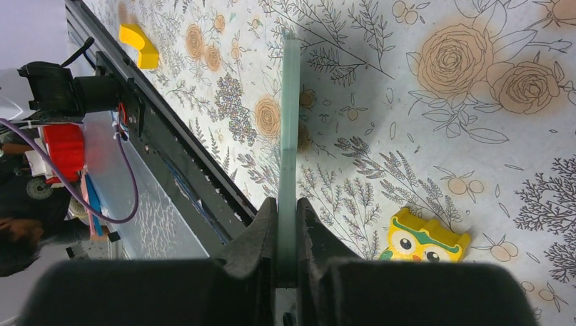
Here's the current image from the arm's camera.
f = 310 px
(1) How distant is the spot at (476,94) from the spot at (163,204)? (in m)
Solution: 0.514 m
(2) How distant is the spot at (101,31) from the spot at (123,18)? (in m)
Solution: 0.135 m
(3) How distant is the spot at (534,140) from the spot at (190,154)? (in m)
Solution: 0.389 m
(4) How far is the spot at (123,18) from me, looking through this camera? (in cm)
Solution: 49.2 cm
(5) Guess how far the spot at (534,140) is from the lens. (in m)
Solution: 0.163 m
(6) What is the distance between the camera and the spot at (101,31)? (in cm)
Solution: 58.8 cm
